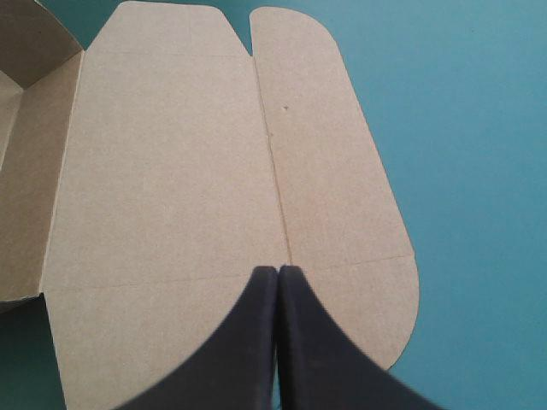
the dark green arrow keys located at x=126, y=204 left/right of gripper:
no dark green arrow keys visible
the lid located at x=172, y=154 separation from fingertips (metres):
0.293
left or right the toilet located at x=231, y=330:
not in this picture
